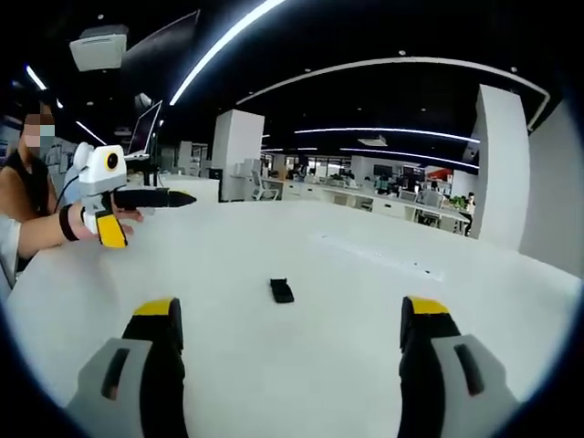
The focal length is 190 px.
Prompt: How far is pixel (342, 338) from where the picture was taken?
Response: 0.145 metres

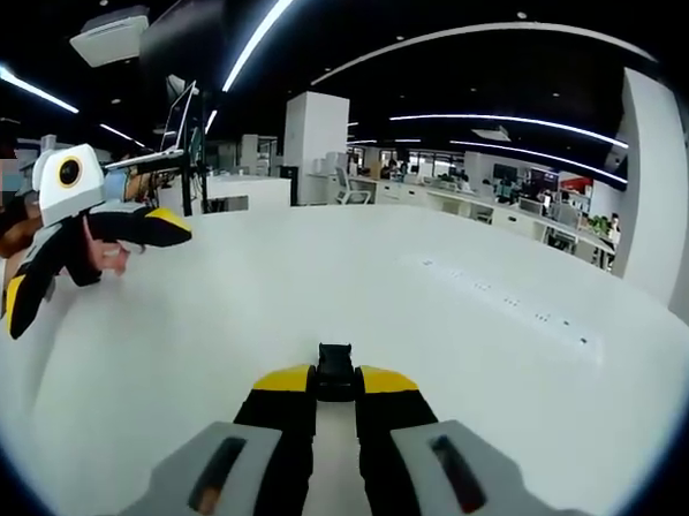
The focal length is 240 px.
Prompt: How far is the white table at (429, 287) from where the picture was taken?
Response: 0.267 metres

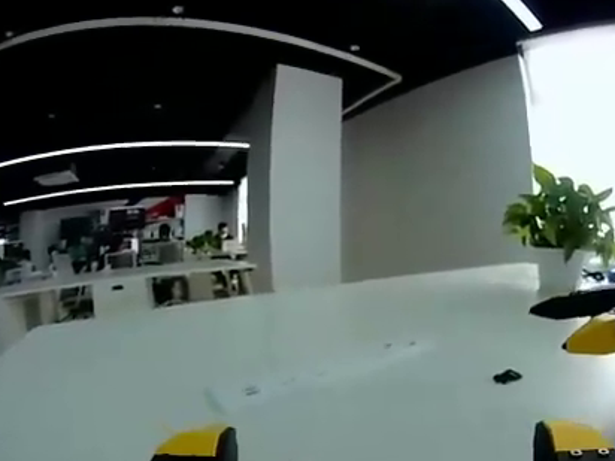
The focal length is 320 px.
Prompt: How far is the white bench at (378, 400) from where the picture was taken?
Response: 0.257 metres

